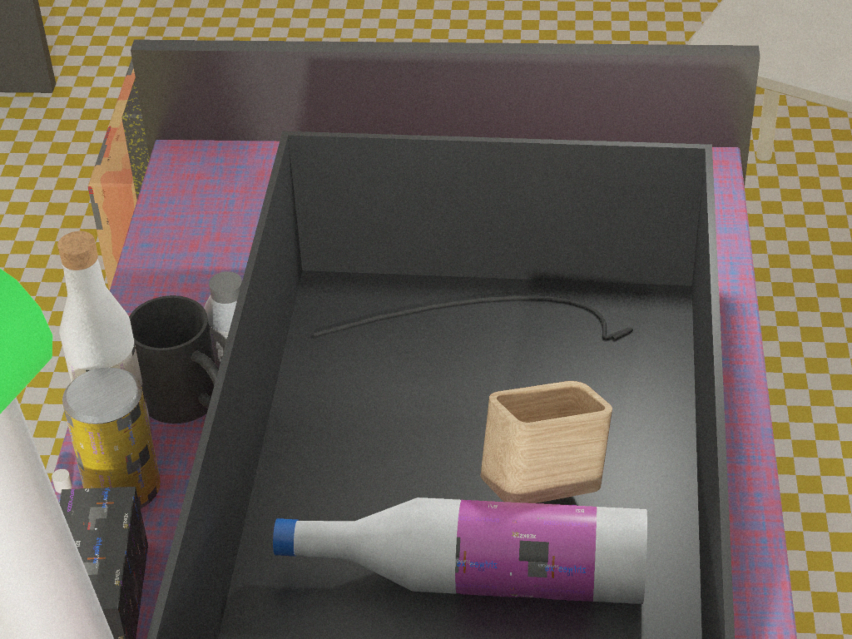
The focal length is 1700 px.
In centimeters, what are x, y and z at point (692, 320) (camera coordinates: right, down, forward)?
(25.6, 0.1, 163.5)

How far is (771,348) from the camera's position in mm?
2814

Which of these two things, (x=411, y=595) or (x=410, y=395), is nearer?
(x=411, y=595)

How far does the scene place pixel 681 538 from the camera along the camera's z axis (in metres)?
1.436

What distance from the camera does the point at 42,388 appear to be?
2.799m

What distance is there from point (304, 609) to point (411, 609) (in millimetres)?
88

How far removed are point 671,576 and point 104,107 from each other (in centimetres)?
224.2

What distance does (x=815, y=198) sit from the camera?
3.102 m

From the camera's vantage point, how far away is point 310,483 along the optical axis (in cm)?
149.5

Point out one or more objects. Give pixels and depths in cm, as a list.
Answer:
- mug (176, 368): 151.3 cm
- can (111, 432): 140.6 cm

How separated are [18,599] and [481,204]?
74.9 centimetres

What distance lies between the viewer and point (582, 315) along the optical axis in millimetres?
1646

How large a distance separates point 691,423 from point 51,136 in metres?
2.082

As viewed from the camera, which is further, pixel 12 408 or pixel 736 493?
pixel 736 493

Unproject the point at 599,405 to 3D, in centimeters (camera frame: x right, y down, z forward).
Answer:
(14.5, 7.2, 142.0)

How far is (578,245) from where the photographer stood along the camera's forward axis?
165.2 cm

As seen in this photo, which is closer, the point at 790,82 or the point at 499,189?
the point at 499,189

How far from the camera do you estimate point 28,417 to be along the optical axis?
2750 millimetres
